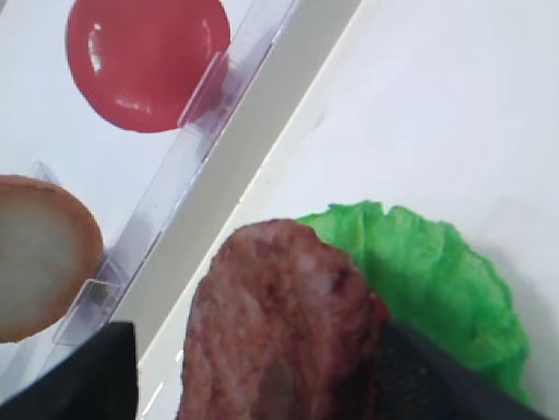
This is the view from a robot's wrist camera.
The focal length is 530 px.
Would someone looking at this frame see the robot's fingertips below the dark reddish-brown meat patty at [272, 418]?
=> no
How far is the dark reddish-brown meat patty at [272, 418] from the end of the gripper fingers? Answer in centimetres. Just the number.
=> 1.4
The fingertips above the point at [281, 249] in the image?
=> no
